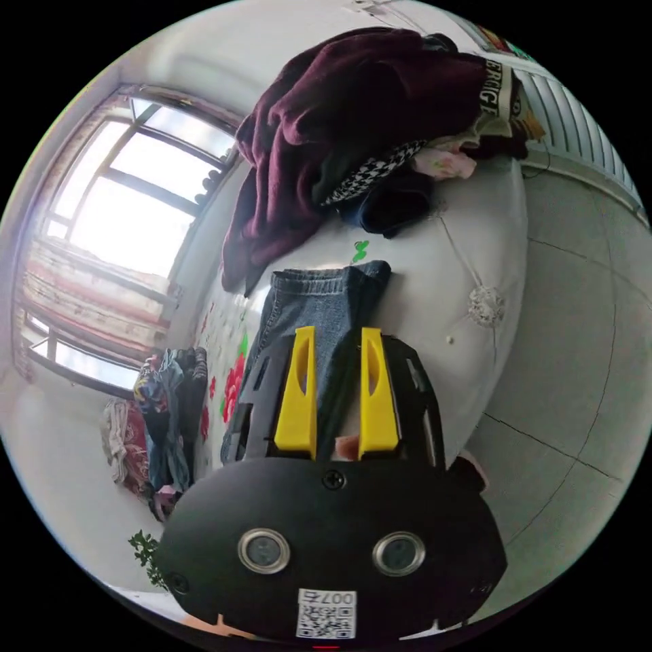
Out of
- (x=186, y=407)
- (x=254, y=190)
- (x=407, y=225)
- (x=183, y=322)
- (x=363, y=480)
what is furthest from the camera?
(x=183, y=322)

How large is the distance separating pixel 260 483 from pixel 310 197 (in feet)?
1.146

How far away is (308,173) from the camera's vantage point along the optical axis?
0.225m

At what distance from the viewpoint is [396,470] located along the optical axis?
0.045 meters

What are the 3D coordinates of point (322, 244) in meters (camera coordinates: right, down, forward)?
(-0.006, -0.155, 0.317)

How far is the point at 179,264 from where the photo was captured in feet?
5.160

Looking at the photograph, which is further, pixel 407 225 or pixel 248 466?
pixel 407 225

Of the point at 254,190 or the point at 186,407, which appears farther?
the point at 186,407

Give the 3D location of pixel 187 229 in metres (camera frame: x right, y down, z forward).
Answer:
(-1.642, -1.222, 1.713)

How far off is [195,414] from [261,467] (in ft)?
3.265

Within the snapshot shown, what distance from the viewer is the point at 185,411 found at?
72.8 cm

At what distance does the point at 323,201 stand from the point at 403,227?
0.144m

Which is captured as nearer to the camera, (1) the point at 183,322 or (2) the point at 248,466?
(2) the point at 248,466

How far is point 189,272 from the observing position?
1645mm

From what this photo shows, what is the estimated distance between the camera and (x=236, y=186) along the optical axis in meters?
1.642

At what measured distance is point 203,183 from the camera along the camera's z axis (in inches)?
63.43

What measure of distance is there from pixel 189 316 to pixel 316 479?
225.3cm

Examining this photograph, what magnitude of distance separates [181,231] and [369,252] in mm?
2539

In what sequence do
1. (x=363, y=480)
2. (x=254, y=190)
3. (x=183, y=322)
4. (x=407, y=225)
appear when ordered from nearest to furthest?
(x=363, y=480) < (x=407, y=225) < (x=254, y=190) < (x=183, y=322)

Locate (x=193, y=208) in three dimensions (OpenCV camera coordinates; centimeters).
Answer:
(-154.9, -145.2, 164.4)

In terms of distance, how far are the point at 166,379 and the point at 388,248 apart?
3.057 ft

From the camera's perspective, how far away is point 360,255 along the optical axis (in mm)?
231

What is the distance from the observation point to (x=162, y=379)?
2.063 ft
